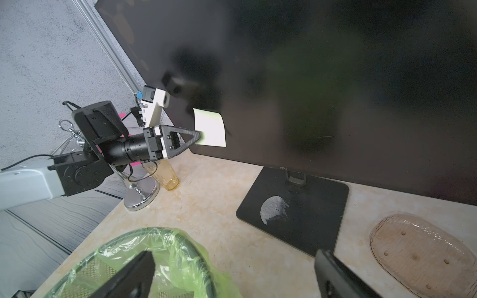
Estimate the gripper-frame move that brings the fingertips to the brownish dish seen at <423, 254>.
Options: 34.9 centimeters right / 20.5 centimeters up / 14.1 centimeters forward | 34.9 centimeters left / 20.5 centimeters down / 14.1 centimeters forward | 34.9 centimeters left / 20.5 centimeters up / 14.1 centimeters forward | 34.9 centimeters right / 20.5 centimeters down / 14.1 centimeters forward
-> 34.9 centimeters right / 20.5 centimeters down / 14.1 centimeters forward
